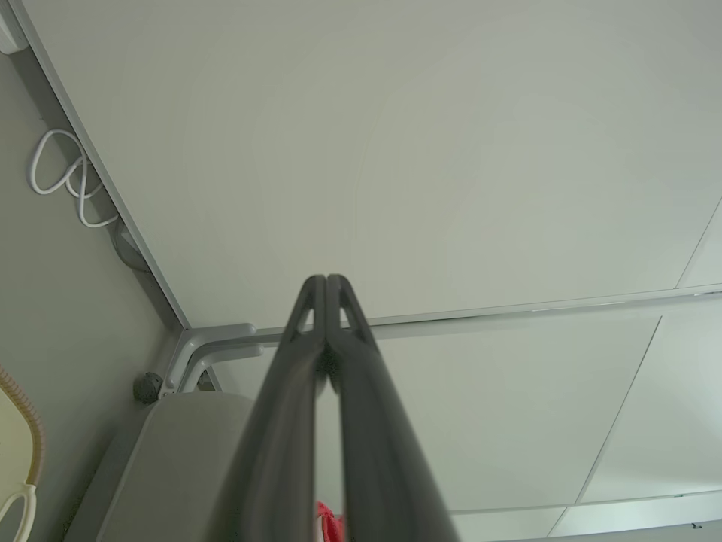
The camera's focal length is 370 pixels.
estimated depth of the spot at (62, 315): 0.60 m.
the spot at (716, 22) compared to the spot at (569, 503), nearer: The spot at (716, 22).
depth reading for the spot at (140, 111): 0.58 m.
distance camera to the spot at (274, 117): 0.60 m.
